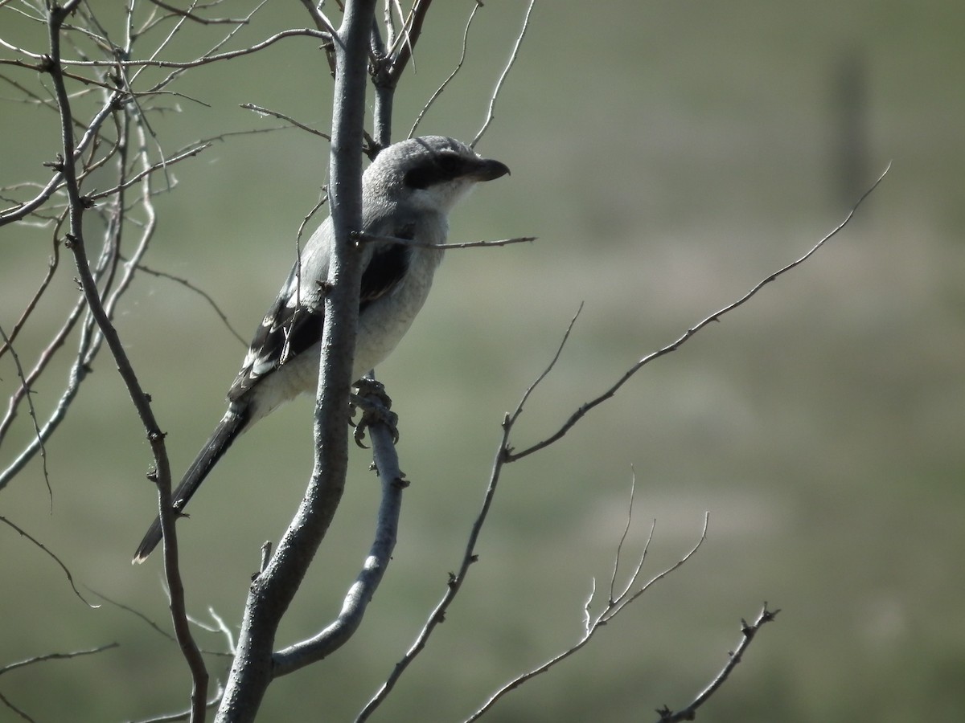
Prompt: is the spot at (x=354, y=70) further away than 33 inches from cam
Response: No.

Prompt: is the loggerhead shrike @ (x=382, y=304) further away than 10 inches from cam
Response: Yes.

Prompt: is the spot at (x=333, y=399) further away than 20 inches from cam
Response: No.

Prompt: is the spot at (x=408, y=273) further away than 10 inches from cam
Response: Yes.

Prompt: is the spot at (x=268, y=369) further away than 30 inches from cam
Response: No.

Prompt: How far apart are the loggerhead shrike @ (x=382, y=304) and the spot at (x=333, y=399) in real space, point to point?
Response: Close to 155 millimetres.

